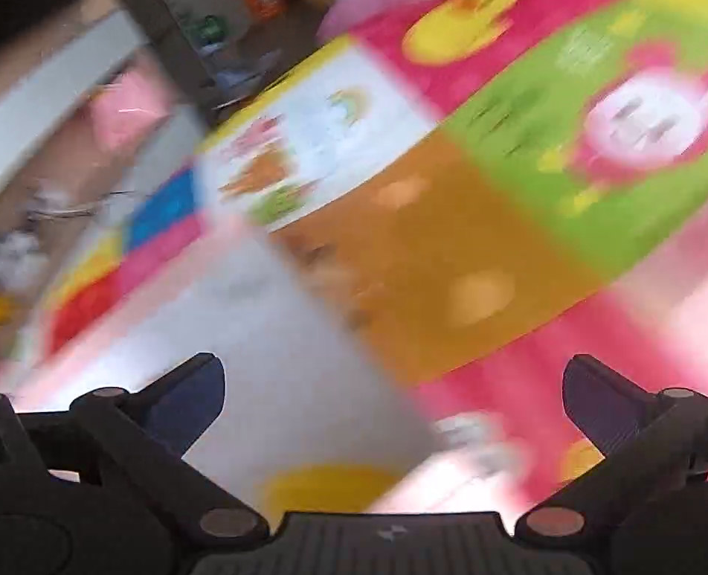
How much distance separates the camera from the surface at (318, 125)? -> 46.6 cm
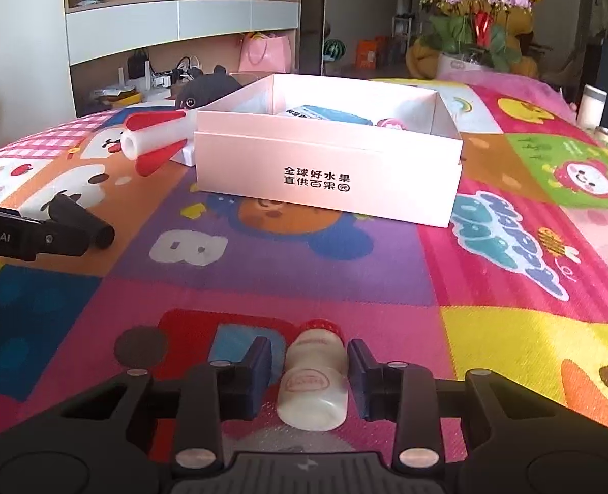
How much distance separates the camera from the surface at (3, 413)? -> 12.7 cm
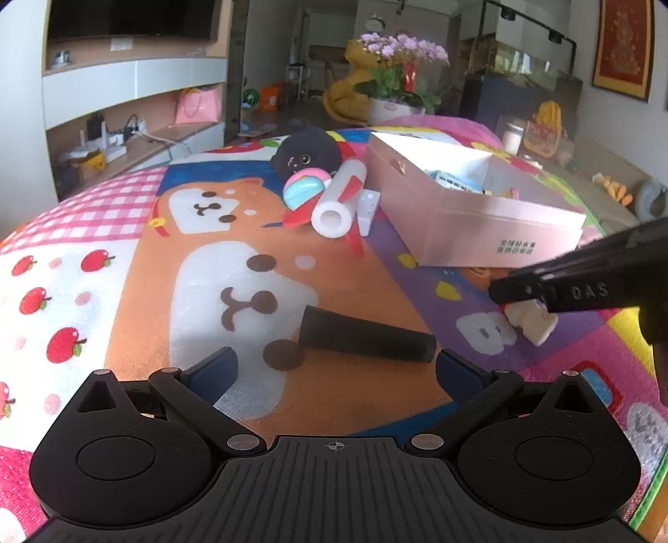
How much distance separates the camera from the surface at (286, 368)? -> 15.9 cm
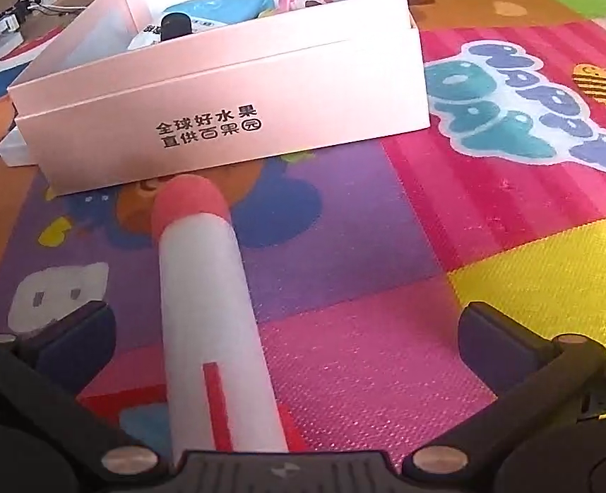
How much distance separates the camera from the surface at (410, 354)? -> 16.1 cm
